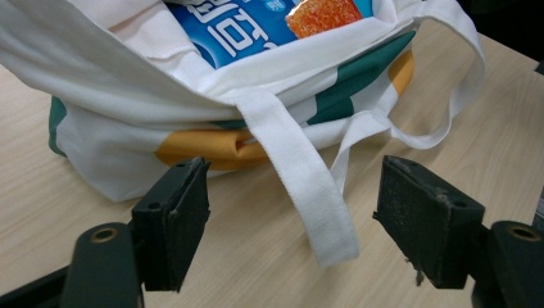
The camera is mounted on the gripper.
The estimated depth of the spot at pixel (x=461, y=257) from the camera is 7.0 cm.
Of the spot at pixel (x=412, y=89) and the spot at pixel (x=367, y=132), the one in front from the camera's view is the spot at pixel (x=367, y=132).
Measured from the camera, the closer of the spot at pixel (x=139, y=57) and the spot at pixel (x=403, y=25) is the spot at pixel (x=139, y=57).
